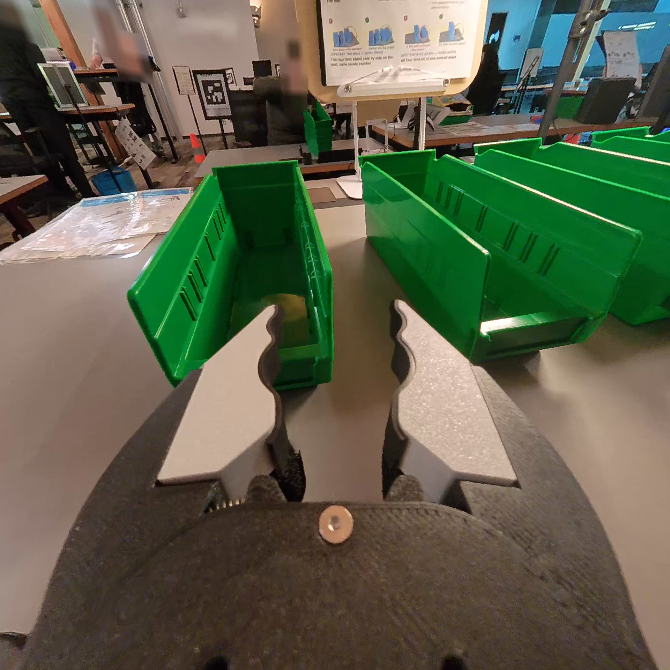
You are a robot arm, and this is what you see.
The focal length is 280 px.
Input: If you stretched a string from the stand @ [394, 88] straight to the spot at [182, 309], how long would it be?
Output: 598 mm
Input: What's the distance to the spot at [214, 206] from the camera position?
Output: 310 mm
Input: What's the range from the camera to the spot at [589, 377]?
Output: 218 mm
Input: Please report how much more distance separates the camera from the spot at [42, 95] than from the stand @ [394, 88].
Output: 2050 mm
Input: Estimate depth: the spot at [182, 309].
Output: 190 mm
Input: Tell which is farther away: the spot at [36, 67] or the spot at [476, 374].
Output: the spot at [36, 67]
